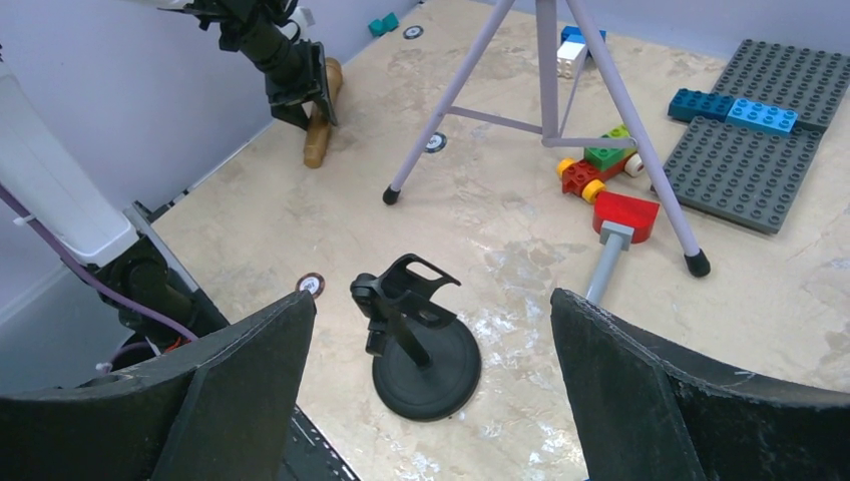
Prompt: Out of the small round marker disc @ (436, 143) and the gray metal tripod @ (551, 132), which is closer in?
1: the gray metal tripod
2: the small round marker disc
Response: 1

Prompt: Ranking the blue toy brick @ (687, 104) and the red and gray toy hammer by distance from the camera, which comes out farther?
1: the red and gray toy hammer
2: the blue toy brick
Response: 2

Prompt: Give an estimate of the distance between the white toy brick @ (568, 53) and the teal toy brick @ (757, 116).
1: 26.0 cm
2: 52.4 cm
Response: 1

